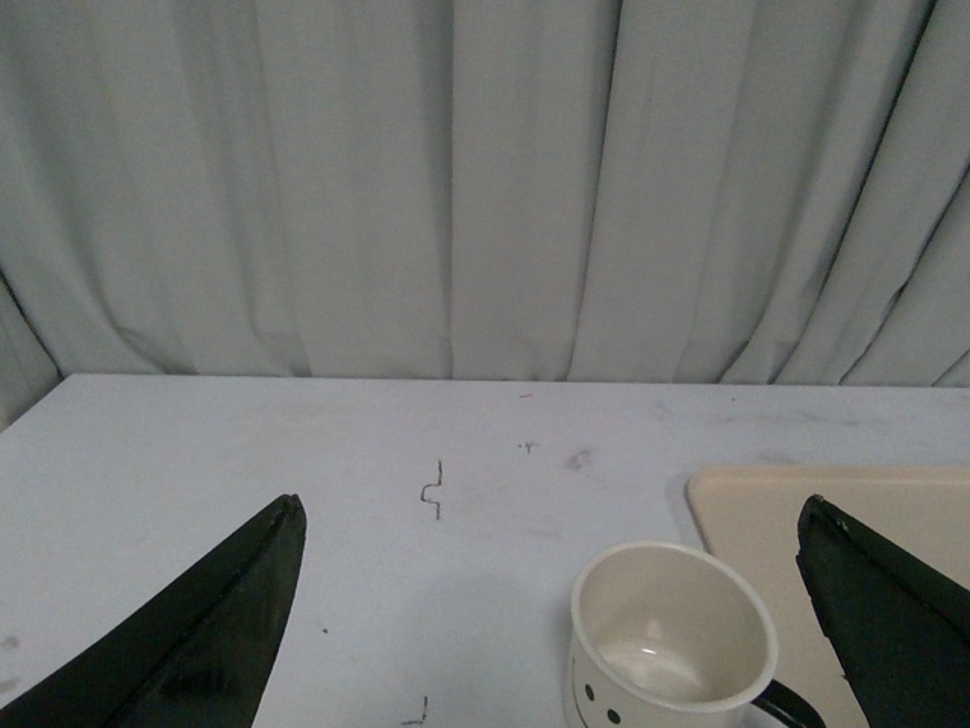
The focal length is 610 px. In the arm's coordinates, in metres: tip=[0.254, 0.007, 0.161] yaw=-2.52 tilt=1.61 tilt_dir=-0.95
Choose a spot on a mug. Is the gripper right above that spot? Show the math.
Mug: pixel (670, 645)
Where the gripper would land: below the image
Gap right in the image ≈ 0.114 m
Gap up in the image ≈ 0.167 m
Image right, in the arm's axes = (cos(yaw), sin(yaw)) = (cos(-2.52), sin(-2.52)) = (-0.813, -0.582)
Image up, in the arm's axes = (-sin(yaw), cos(yaw)) = (0.582, -0.813)
Move = gap right × image right + gap up × image up = 0.114 × (-0.813, -0.582) + 0.167 × (0.582, -0.813) = (0.005, -0.202) m
Target = tip + move = (0.254, 0.007) + (0.005, -0.202) = (0.259, -0.195) m
Distance to move = √(0.005² + (-0.202)²) = 0.202 m
Lined up (within 0.02 m)? 0.202 ≥ 0.02, so no
